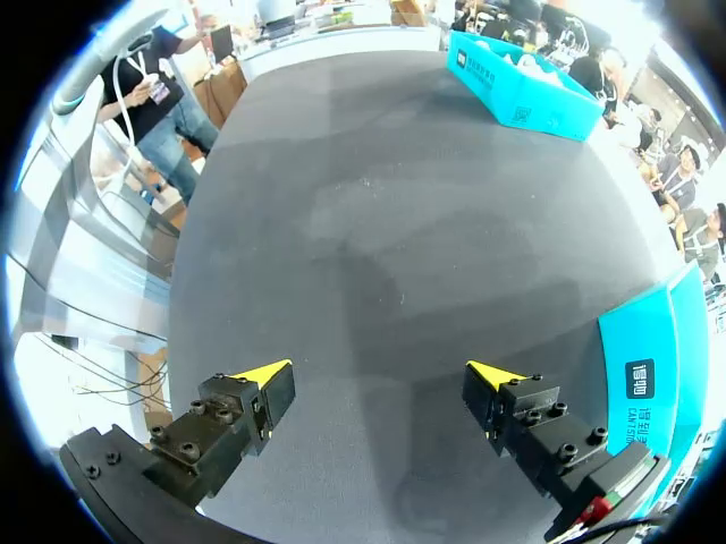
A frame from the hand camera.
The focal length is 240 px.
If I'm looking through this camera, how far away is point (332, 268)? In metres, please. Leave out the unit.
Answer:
0.279
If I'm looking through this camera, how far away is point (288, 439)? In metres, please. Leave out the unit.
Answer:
0.211
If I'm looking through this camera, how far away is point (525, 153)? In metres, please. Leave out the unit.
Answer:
0.348
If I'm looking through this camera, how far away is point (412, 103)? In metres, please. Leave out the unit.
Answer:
0.403
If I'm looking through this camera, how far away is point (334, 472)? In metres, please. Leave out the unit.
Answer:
0.197
